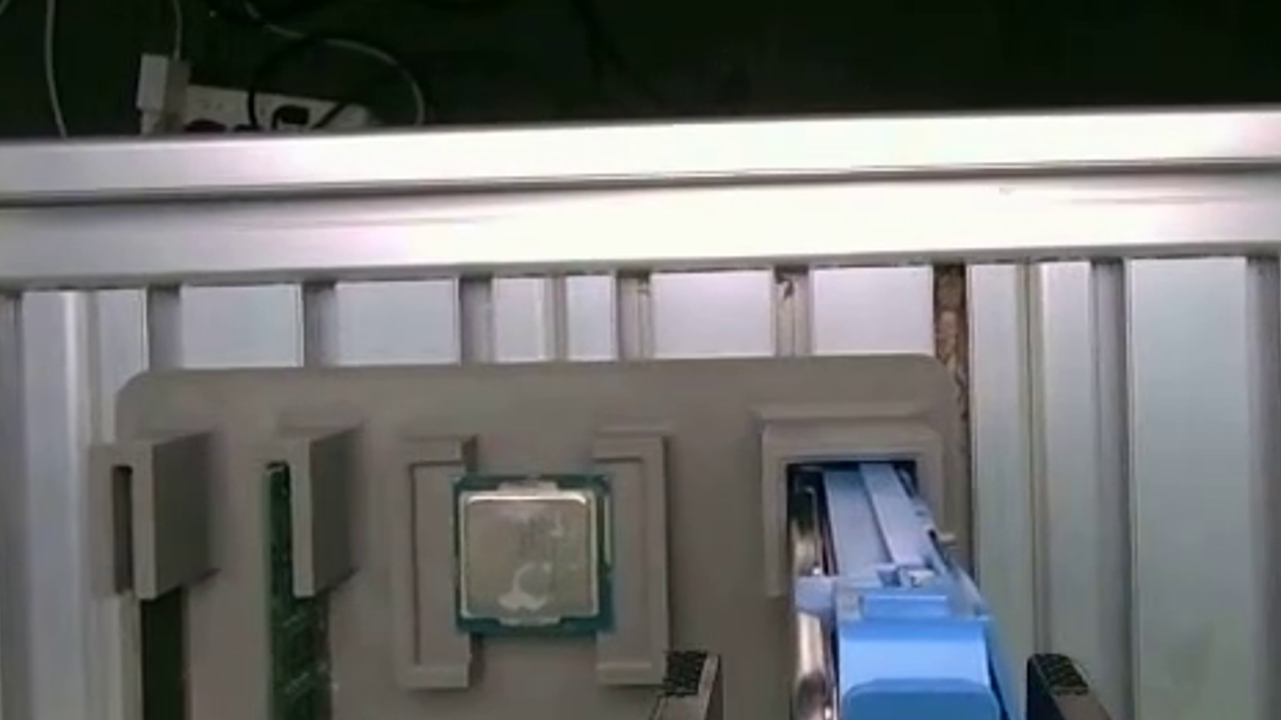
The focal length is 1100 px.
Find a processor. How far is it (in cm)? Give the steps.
Pixel: (534, 555)
Opposite edges: (532, 478), (532, 633)
Size in the image = 633 - 478 = 155 px
Actual size ≈ 3.7 cm
Depth = focal length × actual size / size in the image = 1100 × 3.7 / 155 = 26.3 cm
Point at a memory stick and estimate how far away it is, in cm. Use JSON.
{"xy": [291, 644], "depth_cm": 24.7}
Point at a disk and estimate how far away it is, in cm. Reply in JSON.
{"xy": [904, 655], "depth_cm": 12.8}
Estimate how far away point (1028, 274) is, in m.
0.278
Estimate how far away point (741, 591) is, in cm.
26.7
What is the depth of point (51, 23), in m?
1.121
